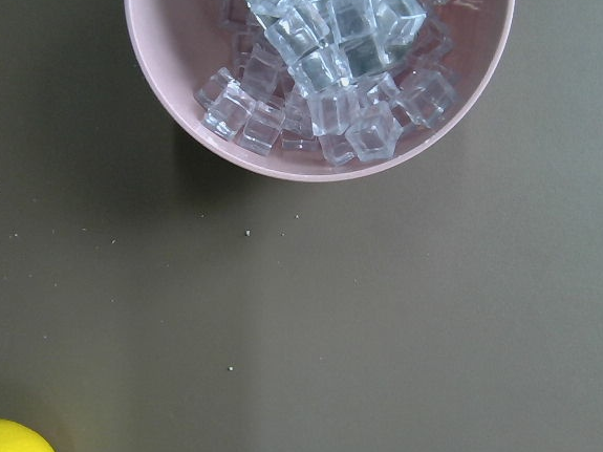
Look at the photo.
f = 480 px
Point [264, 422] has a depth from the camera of 35.6 centimetres.
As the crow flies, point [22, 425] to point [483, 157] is 39.1 centimetres.
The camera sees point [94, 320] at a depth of 35.7 centimetres.
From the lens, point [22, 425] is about 36.3 centimetres away.
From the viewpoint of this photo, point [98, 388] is 36.0 centimetres away.
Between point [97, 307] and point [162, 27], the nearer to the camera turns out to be point [162, 27].
